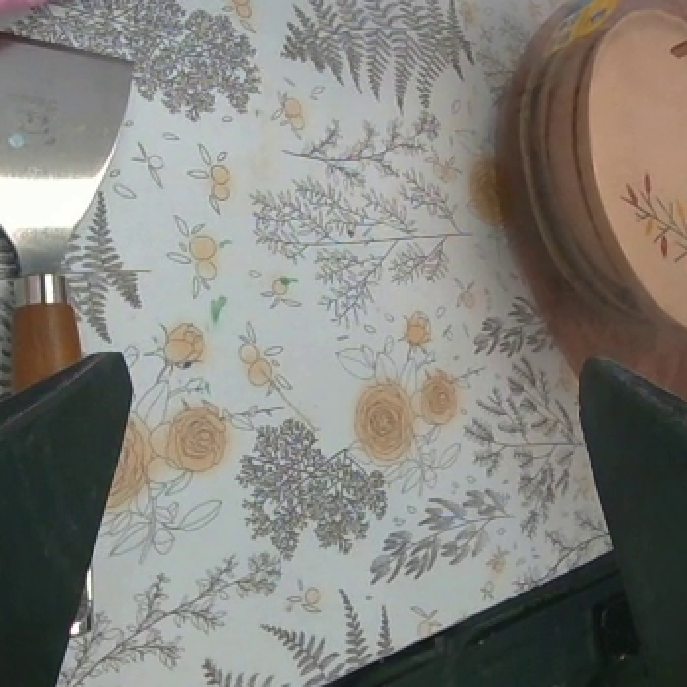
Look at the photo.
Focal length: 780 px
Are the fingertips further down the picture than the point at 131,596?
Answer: No.
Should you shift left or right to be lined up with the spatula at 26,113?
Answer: Going by the photo, left.
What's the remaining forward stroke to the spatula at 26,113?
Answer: Still 15.6 cm.
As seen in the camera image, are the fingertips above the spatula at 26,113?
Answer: No.
